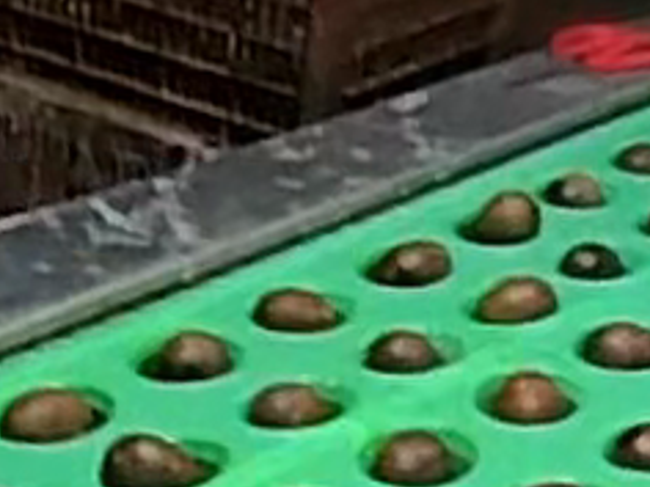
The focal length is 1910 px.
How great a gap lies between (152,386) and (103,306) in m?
0.095

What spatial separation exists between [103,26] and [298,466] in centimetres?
72.2

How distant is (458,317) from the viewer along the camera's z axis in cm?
112.6

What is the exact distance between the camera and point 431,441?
38.02 inches

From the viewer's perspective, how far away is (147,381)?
1.010 m

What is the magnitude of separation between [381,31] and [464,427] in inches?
24.90

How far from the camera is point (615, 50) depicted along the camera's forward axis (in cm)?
158.9

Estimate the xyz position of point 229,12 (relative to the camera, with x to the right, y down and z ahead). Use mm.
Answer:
(-76, -186, 1528)

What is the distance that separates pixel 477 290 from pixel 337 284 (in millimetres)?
86

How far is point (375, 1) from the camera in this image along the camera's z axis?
4.999 feet

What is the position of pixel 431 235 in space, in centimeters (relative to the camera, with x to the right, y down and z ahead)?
(6.8, -0.5, 122.9)

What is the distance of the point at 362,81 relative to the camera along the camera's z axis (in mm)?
1591

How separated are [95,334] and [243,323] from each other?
0.087m

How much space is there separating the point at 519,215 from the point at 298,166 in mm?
152

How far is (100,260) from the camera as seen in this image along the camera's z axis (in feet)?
3.665

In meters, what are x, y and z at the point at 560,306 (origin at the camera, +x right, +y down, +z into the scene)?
(0.142, 0.038, 1.152)

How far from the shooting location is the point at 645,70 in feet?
5.090

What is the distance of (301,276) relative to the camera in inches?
45.39
